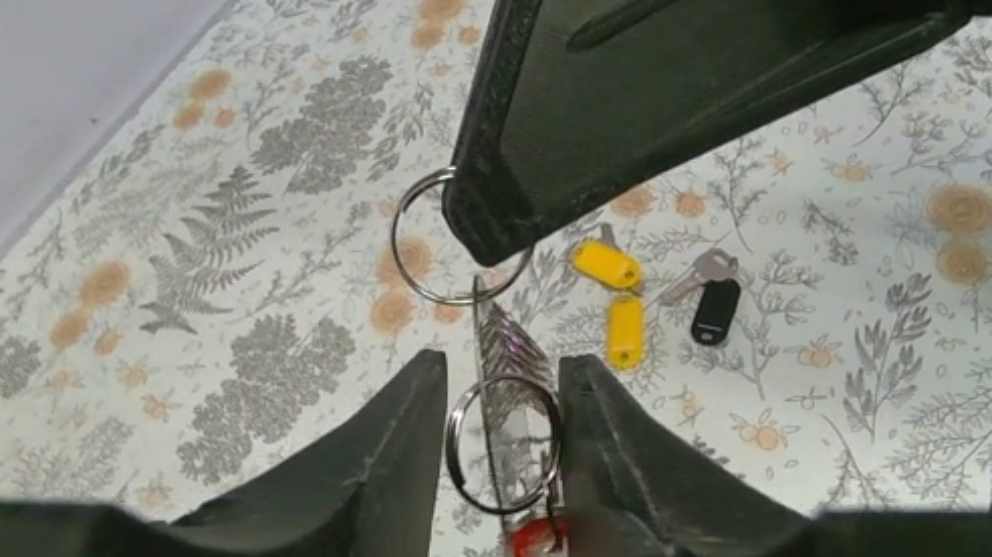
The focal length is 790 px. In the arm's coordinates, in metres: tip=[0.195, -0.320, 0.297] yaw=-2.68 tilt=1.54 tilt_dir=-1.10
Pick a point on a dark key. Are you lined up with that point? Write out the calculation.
Dark key: pixel (714, 307)
Spot straight below the gripper: (497, 371)
Gap right in the picture ≈ 0.075 m
Gap up in the picture ≈ 0.194 m
Picture right, in the arm's axes = (cos(yaw), sin(yaw)) = (cos(-2.68), sin(-2.68)) = (-0.895, -0.445)
Picture up, in the arm's axes = (-sin(yaw), cos(yaw)) = (0.445, -0.895)
Move = gap right * picture right + gap up * picture up = 0.075 * (-0.895, -0.445) + 0.194 * (0.445, -0.895) = (0.019, -0.207) m
Target = tip + move = (0.195, -0.320) + (0.019, -0.207) = (0.214, -0.527) m
Distance to move = sqrt(0.019^2 + (-0.207)^2) = 0.208 m
Lined up (within 0.02 m)? 0.208 >= 0.02, so no
